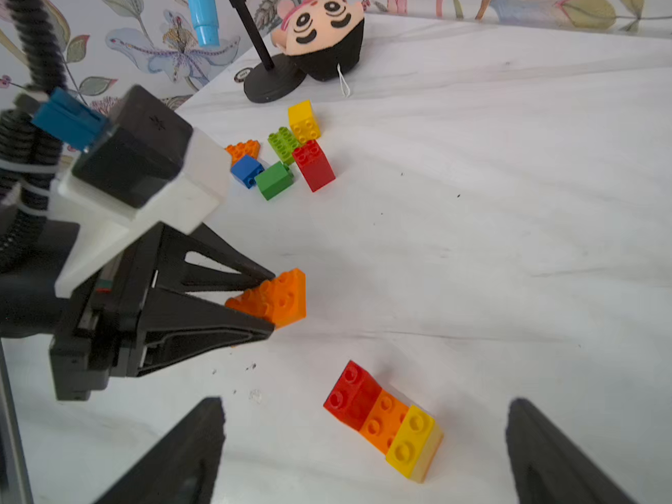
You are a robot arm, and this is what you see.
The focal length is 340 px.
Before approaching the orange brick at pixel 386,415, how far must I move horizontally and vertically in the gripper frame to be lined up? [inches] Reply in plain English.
Move 0.5 inches to the right and 3.9 inches down.
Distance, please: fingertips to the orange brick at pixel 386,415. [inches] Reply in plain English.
Distance is 5.0 inches.
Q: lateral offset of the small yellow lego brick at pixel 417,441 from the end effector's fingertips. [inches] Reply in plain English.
Best guess: 1.2 inches to the right.
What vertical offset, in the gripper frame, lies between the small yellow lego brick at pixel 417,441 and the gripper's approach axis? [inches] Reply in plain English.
Moving 3.8 inches down aligns it.
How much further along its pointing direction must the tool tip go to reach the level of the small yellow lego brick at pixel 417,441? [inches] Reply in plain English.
About 2.4 inches, forward only.
